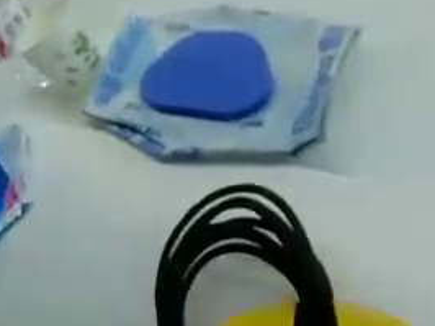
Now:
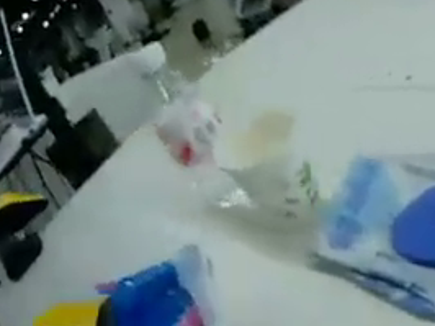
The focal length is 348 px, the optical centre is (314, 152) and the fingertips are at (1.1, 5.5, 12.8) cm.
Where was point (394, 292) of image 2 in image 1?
[134, 137]
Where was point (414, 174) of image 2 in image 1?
[174, 31]
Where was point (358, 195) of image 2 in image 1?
[124, 55]
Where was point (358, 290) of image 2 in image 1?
[117, 141]
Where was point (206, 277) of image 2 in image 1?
[23, 153]
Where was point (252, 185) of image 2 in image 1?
[41, 62]
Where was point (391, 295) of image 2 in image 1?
[132, 140]
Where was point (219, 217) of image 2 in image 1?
[37, 98]
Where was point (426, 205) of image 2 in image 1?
[171, 56]
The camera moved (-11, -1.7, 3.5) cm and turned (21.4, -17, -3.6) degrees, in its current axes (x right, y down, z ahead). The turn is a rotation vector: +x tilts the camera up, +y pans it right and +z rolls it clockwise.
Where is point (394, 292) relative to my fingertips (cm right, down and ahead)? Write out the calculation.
Match in image 1: (134, 137)
Lens distortion: too large to triangulate
Depth by eye ≈ 20.6 cm
Right of the camera ≈ 5.1 cm
Down from the camera ≈ 9.0 cm
Offset = (right, down, depth) - fingertips = (5.1, 9.0, 20.6) - (1.1, 5.5, 12.8) = (4.0, 3.5, 7.8) cm
Between the fingers? no
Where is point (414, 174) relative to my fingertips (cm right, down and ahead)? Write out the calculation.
Match in image 1: (174, 31)
Lens distortion: too large to triangulate
Depth by eye ≈ 27.3 cm
Right of the camera ≈ 8.1 cm
Down from the camera ≈ 1.8 cm
Offset = (right, down, depth) - fingertips = (8.1, 1.8, 27.3) - (1.1, 5.5, 12.8) = (7.0, -3.7, 14.5) cm
Between the fingers? no
